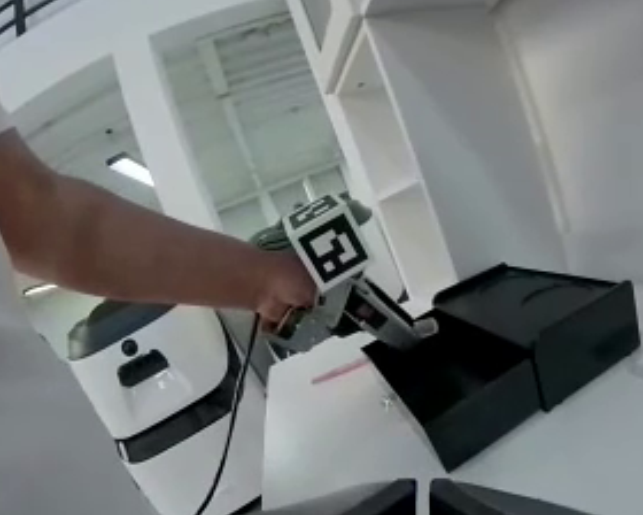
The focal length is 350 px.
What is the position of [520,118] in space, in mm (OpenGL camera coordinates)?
(310, 243, -505)

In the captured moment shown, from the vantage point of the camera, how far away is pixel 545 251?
51.5 centimetres

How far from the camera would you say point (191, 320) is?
1178 mm

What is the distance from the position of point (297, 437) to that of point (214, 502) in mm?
960

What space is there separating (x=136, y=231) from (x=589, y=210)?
60.8 cm

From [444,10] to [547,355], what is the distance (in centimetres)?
53.8

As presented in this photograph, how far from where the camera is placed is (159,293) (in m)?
0.352

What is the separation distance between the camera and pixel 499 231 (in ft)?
1.657

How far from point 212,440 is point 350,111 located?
1061mm

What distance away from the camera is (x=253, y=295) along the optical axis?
1.206 feet

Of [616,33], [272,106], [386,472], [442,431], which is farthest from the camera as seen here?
[272,106]

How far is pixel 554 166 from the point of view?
0.502 meters

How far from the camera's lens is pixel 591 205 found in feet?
1.463

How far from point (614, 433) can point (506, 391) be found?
3.84 inches

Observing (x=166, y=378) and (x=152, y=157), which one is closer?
(x=166, y=378)

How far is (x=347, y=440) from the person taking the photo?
36.6cm

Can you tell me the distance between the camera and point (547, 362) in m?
0.246

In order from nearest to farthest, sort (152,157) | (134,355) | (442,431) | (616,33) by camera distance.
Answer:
(442,431)
(616,33)
(134,355)
(152,157)

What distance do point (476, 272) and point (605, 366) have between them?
0.875 ft

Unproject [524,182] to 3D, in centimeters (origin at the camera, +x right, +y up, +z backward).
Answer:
(32.2, 13.4, -50.8)

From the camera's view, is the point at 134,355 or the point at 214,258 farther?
the point at 134,355

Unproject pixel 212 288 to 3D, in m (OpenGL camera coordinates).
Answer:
(-0.109, -0.029, -0.357)

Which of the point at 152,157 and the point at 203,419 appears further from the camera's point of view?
the point at 152,157
